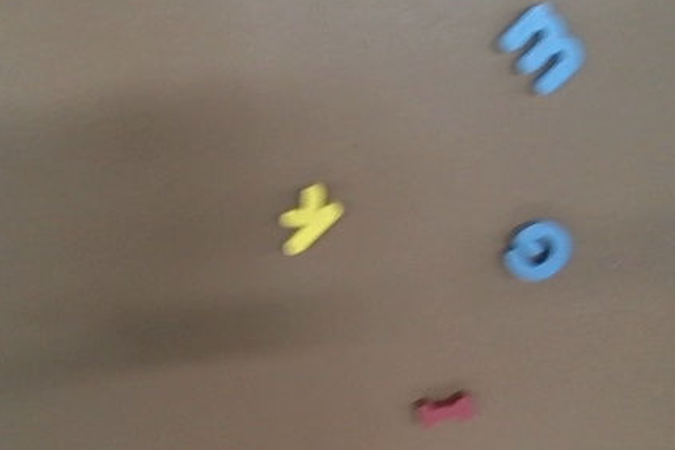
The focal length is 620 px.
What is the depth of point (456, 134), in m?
0.310
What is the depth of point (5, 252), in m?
0.334
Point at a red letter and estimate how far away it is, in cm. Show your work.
Location: (440, 407)
Endpoints: (414, 415), (474, 402)
Size in pixels = sqrt((474 - 414)**2 + (415 - 402)**2) = 61 px
Real size ~ 3.6 cm
Distance from the camera = focal length * real size / size in pixels = 620 * 3.6 / 61 = 36.6 cm
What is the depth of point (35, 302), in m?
0.346
